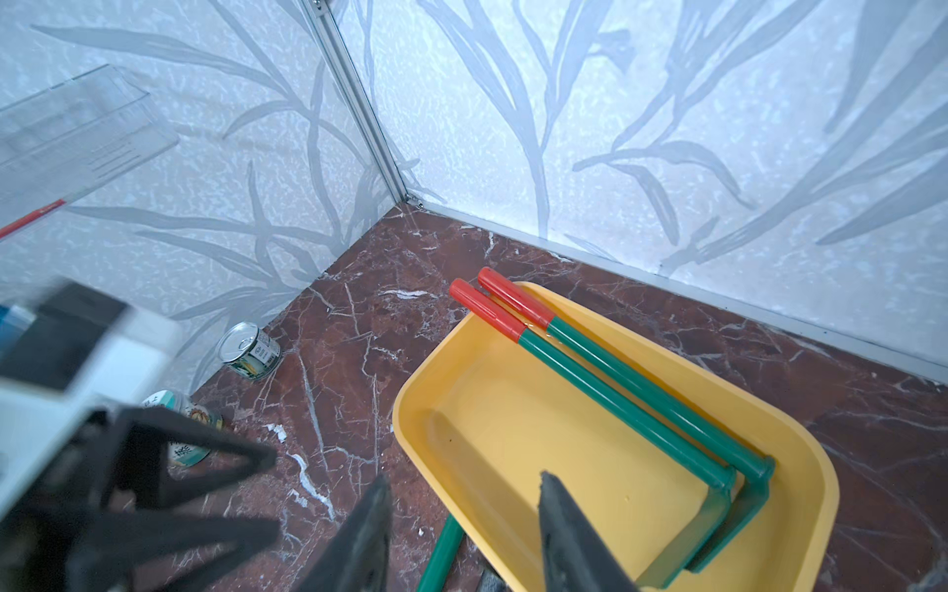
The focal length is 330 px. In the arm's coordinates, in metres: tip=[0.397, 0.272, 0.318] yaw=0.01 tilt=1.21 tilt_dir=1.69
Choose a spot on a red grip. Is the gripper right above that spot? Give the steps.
Red grip: pixel (462, 290)
Spot straight below the gripper: (552, 578)
Gap right in the picture ≈ -0.062 m
Gap up in the picture ≈ 0.266 m
Picture right, in the arm's axes = (cos(yaw), sin(yaw)) = (cos(0.01), sin(0.01)) = (1.000, 0.010)
Picture up, in the arm's axes = (-sin(yaw), cos(yaw)) = (-0.010, 1.000)
Move = gap right × picture right + gap up × picture up = -0.062 × (1.000, 0.010) + 0.266 × (-0.010, 1.000) = (-0.065, 0.265) m
Goal = tip + move = (0.397, 0.272) + (-0.065, 0.265) = (0.332, 0.537) m
Length of the move = √((-0.065)² + 0.265²) = 0.273 m
Lined up (within 0.02 m)? 0.273 ≥ 0.02, so no
